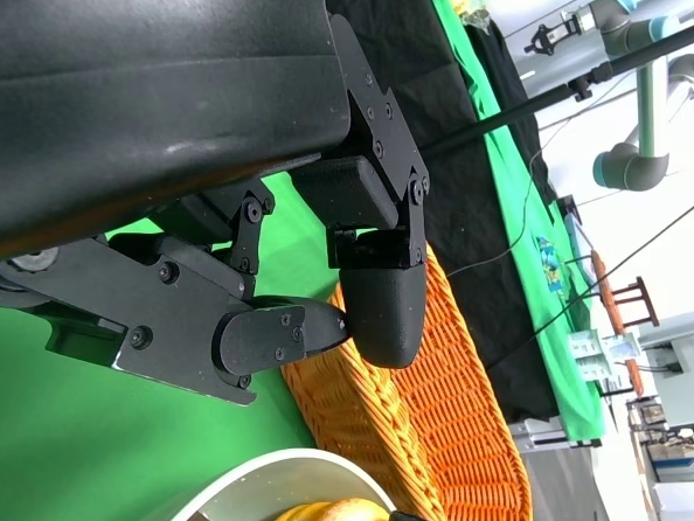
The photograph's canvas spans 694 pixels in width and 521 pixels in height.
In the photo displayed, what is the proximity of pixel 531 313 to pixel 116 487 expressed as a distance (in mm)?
820

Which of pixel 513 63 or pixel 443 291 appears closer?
pixel 443 291

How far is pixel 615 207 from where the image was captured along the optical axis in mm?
1738

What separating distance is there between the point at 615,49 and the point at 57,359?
1440mm

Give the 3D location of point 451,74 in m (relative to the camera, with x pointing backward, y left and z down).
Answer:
(-0.812, -0.186, -0.331)

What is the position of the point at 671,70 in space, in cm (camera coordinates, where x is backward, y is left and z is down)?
(-138.0, -100.3, -58.8)

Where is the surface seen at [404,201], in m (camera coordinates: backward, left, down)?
(-0.133, -0.017, -0.017)

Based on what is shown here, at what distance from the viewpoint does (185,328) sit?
90mm

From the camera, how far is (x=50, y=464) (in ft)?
0.645

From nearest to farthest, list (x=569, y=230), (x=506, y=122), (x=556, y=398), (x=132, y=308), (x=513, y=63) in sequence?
(x=132, y=308) < (x=506, y=122) < (x=556, y=398) < (x=513, y=63) < (x=569, y=230)

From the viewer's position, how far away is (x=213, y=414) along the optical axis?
27.1cm

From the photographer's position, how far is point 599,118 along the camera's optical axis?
5.431ft

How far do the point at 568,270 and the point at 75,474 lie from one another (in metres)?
1.188

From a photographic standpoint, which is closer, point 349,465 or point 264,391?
point 349,465

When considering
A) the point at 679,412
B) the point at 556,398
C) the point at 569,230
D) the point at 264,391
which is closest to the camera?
the point at 264,391

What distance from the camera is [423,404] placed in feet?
1.493

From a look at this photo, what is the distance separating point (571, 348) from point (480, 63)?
64.0 centimetres

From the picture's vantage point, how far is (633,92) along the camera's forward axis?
62.57 inches

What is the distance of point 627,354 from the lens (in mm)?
873

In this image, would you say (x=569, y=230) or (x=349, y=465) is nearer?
(x=349, y=465)

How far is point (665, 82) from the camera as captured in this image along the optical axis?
45.42 inches

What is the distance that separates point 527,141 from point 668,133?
455 mm

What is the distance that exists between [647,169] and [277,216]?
1290 mm
